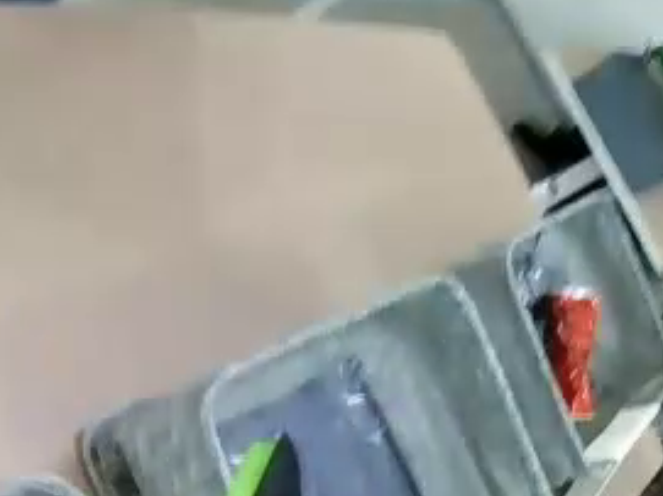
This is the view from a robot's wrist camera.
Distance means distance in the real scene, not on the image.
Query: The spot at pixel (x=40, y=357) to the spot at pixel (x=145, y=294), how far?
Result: ~3.8 in.
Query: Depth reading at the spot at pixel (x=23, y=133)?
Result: ~22.4 in.
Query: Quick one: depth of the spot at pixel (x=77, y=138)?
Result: ~23.7 in.
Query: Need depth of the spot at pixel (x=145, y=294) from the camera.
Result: ~23.0 in.
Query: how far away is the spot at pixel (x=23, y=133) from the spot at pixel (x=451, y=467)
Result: ~15.4 in.
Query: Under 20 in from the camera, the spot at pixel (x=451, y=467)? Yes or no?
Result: No.
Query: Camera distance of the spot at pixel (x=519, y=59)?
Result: ~137.8 in.
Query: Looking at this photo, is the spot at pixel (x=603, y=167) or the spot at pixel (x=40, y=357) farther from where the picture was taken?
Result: The spot at pixel (x=603, y=167).
